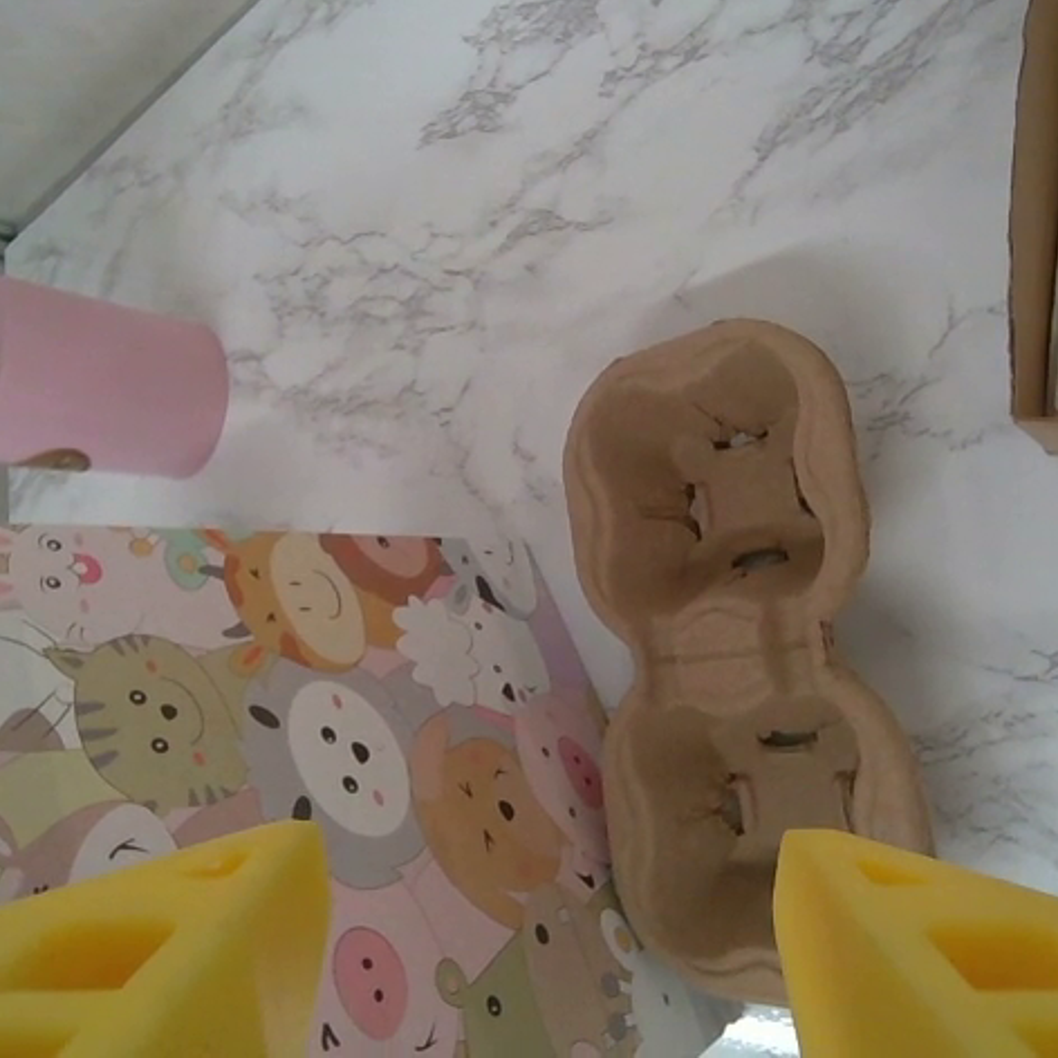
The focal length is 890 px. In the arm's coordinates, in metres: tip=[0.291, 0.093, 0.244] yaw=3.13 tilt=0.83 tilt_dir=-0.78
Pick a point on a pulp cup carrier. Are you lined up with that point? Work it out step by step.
Pulp cup carrier: pixel (738, 657)
Where the gripper would land if it went straight down: (1016, 709)
Error right in the image ≈ -0.068 m
Error up in the image ≈ 0.016 m
Image right, in the arm's axes = (cos(yaw), sin(yaw)) = (cos(3.13), sin(3.13)) = (-1.000, 0.012)
Image up, in the arm's axes = (-sin(yaw), cos(yaw)) = (-0.012, -1.000)
Move = error right × image right + error up × image up = -0.068 × (-1.000, 0.012) + 0.016 × (-0.012, -1.000) = (0.068, -0.017) m
New position = tip + move = (0.291, 0.093) + (0.068, -0.017) = (0.359, 0.076) m
Distance to move = √(0.068² + (-0.017)²) = 0.070 m
Lined up (within 0.02 m)? 0.070 ≥ 0.02, so no
